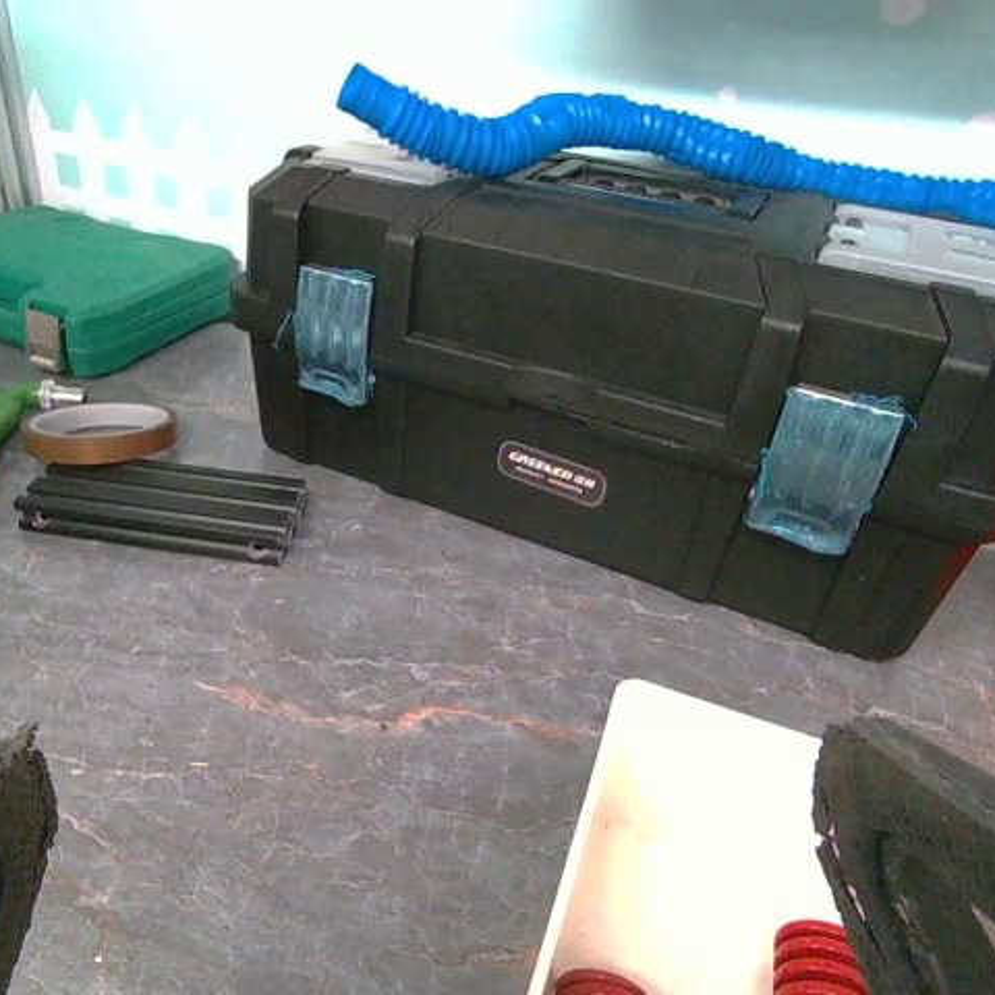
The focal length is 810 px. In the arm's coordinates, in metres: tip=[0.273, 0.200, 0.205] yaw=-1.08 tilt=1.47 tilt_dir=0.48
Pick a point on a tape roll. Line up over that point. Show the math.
Tape roll: pixel (88, 446)
Spot straight below the gripper: below the picture
Error right in the picture ≈ -0.178 m
Error up in the picture ≈ 0.335 m
Picture right, in the arm's axes = (cos(yaw), sin(yaw)) = (cos(-1.08), sin(-1.08)) = (0.471, -0.882)
Picture up, in the arm's axes = (-sin(yaw), cos(yaw)) = (0.882, 0.471)
Move = error right · picture right + error up · picture up = -0.178 · (0.471, -0.882) + 0.335 · (0.882, 0.471) = (0.212, 0.315) m
New position = tip + move = (0.273, 0.200) + (0.212, 0.315) = (0.485, 0.515) m
Distance to move = √(0.212² + 0.315²) = 0.380 m
Lined up before moving (within 0.02 m)? 0.380 ≥ 0.02, so no
